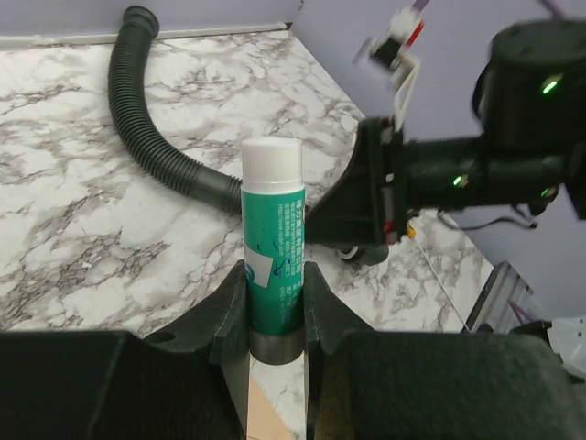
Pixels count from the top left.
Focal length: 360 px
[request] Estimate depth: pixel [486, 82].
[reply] 22.4 centimeters.
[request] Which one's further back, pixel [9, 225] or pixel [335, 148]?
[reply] Pixel [335, 148].
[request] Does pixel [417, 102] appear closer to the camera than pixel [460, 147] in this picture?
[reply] No.
